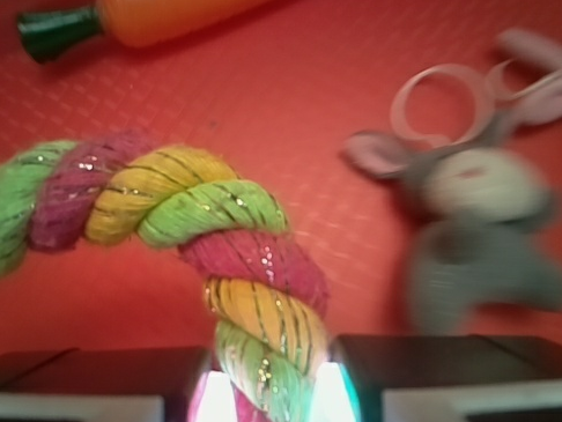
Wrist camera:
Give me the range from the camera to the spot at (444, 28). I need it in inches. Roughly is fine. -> I'd say 6 inches.
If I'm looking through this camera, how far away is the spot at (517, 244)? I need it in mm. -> Maybe 115 millimetres.
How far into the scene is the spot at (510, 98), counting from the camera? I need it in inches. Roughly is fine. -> 6 inches, roughly.
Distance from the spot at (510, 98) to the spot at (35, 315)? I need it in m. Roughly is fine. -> Roughly 0.20 metres in a straight line.
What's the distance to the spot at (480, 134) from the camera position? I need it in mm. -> Roughly 146 millimetres.
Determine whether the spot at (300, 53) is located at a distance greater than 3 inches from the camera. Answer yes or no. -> Yes
